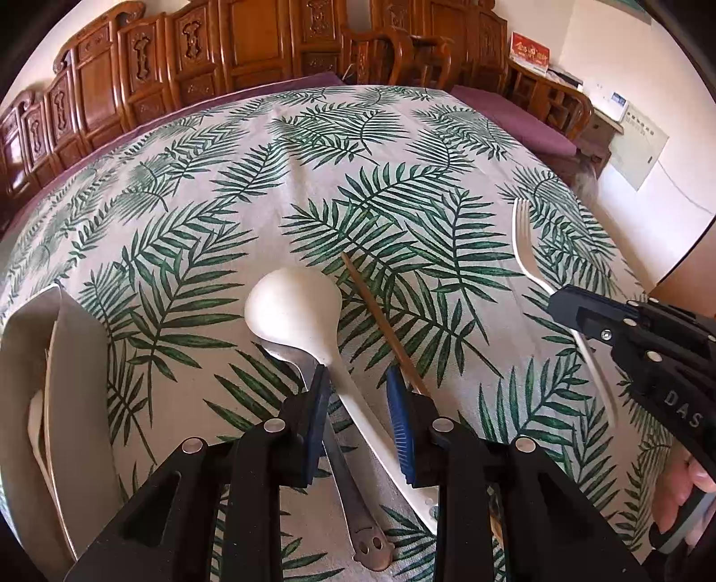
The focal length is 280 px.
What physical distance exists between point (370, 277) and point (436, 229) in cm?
7.1

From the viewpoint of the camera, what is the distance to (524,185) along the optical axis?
0.253 metres

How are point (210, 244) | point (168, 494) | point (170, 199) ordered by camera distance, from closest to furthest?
point (168, 494) → point (210, 244) → point (170, 199)

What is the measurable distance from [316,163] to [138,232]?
0.183 meters

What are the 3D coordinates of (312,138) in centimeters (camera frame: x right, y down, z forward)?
(-5.1, -18.8, 26.8)

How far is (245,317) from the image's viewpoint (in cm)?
14.3

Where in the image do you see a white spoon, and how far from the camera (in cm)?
[291, 309], 13.0 cm

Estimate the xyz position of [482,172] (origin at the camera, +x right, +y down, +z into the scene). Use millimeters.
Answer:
(137, -145, 255)

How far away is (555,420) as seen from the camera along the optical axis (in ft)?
0.417

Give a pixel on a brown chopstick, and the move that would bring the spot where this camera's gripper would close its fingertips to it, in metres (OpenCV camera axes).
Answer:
[385,323], offset (0.016, -0.025, 0.022)

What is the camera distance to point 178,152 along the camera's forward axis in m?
0.264

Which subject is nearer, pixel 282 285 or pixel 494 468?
pixel 494 468

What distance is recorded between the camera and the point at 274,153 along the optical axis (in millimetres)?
248

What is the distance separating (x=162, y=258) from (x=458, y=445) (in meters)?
0.222

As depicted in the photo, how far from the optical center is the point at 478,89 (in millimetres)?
876

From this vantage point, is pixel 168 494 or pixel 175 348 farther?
pixel 175 348

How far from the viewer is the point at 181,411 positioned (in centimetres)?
12.1

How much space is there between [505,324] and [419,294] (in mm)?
60

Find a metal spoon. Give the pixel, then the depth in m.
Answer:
(358, 497), 0.108 m

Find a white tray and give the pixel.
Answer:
[81,358]

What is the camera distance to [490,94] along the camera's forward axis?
0.856 metres
